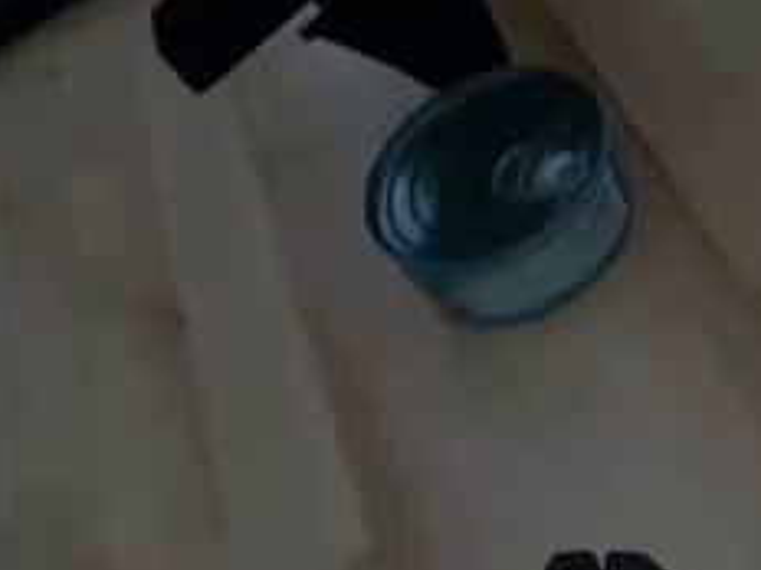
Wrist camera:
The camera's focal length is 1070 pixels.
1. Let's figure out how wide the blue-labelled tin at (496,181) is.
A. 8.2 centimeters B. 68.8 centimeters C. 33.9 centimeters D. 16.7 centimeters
A
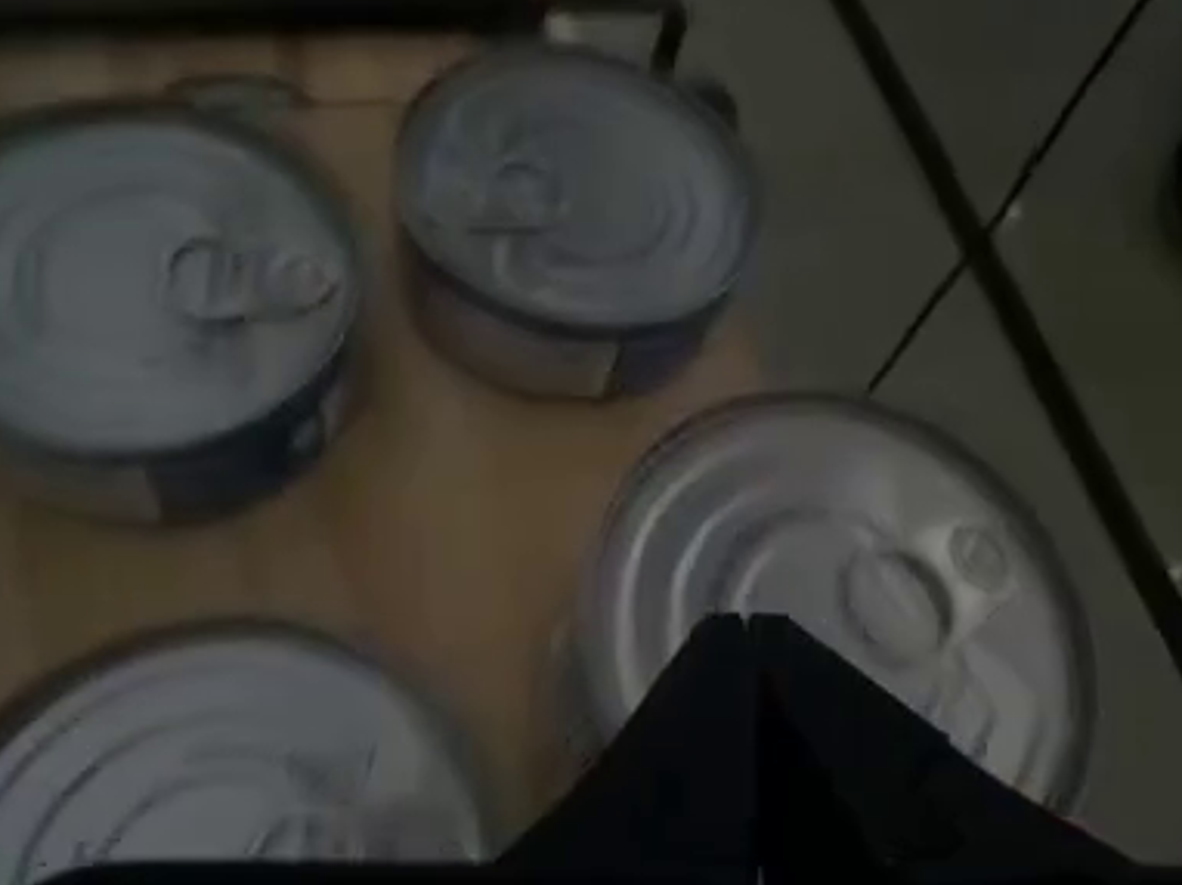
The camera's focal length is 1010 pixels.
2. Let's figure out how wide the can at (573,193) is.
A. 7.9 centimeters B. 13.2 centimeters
A
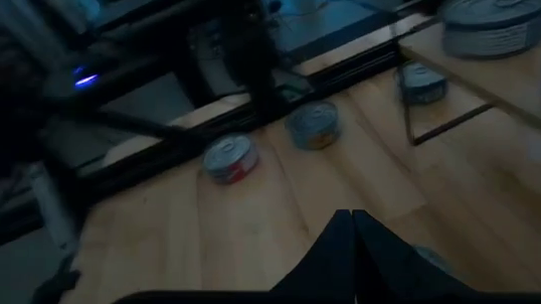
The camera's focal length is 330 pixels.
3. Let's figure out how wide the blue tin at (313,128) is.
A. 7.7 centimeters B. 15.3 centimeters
A
